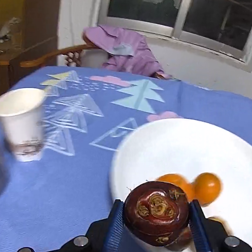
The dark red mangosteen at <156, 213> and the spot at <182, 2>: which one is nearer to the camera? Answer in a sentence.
The dark red mangosteen at <156, 213> is closer to the camera.
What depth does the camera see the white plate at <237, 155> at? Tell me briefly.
Roughly 28.4cm.
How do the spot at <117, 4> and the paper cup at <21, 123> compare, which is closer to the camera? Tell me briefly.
Going with the paper cup at <21, 123>.
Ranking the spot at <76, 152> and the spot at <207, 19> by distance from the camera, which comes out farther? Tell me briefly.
Probably the spot at <207, 19>.
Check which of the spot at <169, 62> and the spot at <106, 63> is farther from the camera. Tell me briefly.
Looks like the spot at <169, 62>.
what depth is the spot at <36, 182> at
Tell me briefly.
Depth: 22.3cm.
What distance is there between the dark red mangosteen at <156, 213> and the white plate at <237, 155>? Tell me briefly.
25.4cm or so.
